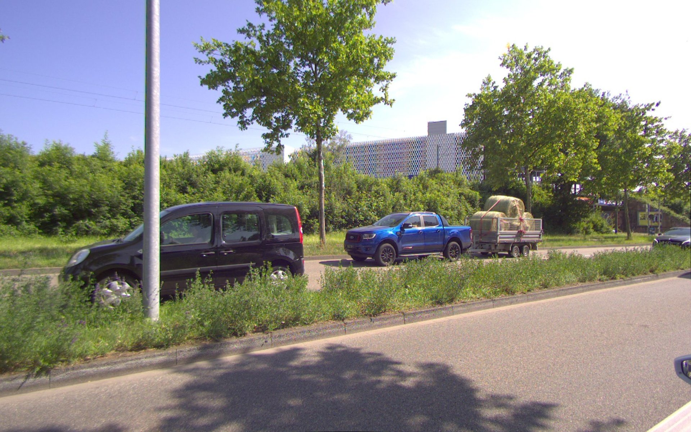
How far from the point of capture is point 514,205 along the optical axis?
1605 cm

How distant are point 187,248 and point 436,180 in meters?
37.5

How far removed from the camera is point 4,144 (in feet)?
72.8

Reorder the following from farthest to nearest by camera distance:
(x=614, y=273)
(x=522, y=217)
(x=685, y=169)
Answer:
(x=685, y=169), (x=522, y=217), (x=614, y=273)

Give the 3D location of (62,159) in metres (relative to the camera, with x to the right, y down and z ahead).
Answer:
(-18.71, -3.70, 23.19)

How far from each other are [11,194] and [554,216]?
50026 millimetres

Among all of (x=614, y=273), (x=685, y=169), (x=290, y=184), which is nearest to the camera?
(x=614, y=273)

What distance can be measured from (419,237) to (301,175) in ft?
77.4

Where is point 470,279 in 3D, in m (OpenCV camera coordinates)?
(2.36, 1.12, 6.86)

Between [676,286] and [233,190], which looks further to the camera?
[233,190]

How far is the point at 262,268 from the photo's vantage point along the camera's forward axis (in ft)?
17.9

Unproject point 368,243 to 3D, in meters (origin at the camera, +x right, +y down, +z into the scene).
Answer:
(0.72, 0.85, 12.50)

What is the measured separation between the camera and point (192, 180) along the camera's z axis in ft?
81.9

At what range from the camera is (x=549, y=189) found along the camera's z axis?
45284mm

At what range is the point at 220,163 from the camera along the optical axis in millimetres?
29324

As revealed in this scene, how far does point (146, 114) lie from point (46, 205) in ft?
69.0

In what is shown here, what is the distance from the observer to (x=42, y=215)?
1981 centimetres

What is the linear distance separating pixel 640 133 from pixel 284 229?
112ft

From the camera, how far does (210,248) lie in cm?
634

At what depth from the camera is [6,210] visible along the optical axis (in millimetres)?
18696

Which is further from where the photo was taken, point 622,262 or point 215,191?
point 215,191

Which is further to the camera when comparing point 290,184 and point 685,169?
point 685,169

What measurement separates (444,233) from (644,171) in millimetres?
28602
